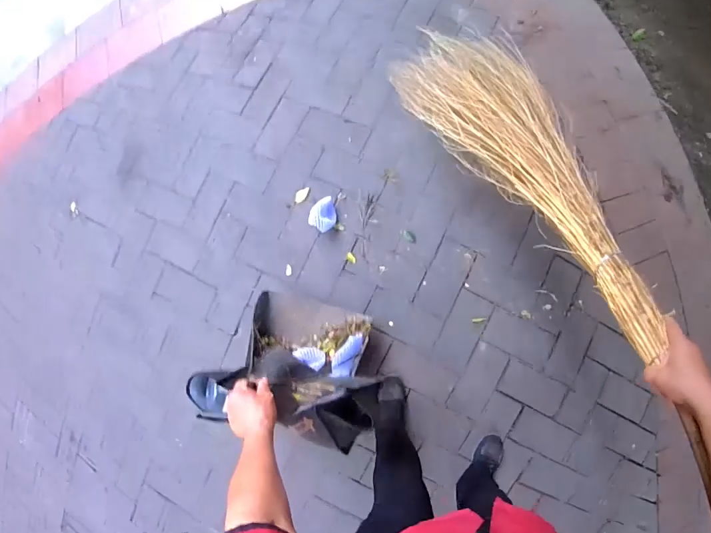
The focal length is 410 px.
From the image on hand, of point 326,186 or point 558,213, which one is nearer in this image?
point 558,213

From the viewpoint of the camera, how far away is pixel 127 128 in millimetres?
1478

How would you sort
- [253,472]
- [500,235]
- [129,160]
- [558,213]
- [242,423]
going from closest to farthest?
1. [253,472]
2. [242,423]
3. [558,213]
4. [500,235]
5. [129,160]

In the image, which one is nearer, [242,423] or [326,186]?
[242,423]

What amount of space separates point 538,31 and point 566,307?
1093 millimetres

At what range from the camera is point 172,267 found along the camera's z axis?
135.6cm

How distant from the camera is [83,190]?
146.9 cm

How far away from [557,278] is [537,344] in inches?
8.78

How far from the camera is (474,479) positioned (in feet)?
3.52

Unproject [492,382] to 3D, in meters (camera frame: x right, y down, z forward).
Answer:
(0.431, 0.349, 1.189)

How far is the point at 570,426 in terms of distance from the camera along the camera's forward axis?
3.821 feet

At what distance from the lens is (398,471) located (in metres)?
0.78

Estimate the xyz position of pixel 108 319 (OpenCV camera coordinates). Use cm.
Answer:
(-98.0, 19.0, 141.4)

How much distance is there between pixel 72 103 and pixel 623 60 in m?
2.46

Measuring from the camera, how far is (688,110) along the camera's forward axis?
1200 mm

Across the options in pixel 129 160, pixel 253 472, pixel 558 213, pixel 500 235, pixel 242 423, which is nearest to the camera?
pixel 253 472

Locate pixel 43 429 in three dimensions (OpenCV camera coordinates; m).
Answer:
(-1.456, 0.725, 1.396)

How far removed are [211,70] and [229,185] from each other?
0.53 meters

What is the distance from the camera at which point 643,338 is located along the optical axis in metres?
0.45

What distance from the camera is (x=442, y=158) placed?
1.31m

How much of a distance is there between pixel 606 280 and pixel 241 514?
0.58m

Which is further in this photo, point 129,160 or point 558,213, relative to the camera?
point 129,160

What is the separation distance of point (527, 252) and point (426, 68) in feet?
2.09
